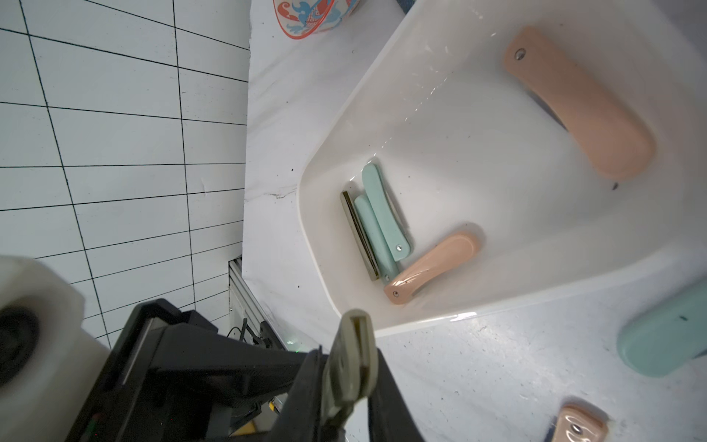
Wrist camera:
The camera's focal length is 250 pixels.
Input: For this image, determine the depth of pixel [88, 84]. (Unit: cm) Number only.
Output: 37.9
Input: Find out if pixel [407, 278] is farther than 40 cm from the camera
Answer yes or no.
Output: no
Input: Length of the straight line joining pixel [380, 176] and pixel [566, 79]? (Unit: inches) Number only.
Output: 6.0
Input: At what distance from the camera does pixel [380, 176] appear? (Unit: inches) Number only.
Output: 10.2
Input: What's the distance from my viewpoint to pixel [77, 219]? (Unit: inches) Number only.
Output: 17.0
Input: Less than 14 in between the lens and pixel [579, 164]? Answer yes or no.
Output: yes
